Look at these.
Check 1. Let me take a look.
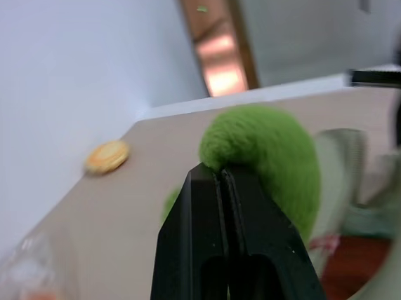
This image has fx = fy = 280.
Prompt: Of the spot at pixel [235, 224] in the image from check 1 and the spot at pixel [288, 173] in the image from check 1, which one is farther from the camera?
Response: spot at pixel [288, 173] in the image from check 1

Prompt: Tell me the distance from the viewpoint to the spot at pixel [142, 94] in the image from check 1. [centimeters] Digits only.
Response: 86.1

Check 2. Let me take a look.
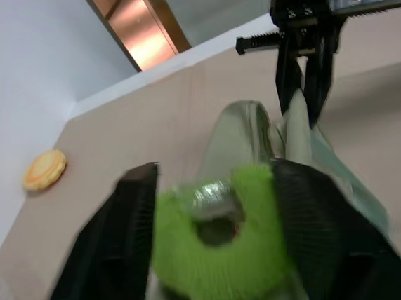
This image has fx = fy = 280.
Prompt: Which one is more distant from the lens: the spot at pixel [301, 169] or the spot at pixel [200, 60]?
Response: spot at pixel [200, 60]

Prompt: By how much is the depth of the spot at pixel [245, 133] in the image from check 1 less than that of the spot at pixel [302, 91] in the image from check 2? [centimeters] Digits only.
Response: 12.1

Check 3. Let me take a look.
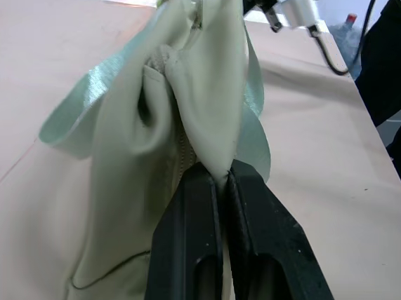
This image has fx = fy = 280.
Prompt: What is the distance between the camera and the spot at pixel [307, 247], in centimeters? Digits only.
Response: 6.1

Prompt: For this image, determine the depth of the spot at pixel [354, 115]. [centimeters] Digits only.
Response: 39.1

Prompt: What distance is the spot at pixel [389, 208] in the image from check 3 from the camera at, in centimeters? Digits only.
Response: 27.2

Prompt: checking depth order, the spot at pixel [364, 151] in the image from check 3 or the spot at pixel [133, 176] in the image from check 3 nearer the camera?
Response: spot at pixel [133, 176] in the image from check 3

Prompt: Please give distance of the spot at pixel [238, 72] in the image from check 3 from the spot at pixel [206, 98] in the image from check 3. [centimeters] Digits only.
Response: 1.7

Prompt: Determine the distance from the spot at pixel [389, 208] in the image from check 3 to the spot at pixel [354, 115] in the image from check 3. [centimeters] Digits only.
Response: 16.3

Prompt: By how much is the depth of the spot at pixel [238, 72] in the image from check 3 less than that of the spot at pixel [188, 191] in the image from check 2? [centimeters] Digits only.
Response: 2.2

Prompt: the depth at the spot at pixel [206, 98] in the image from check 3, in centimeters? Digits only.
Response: 9.3

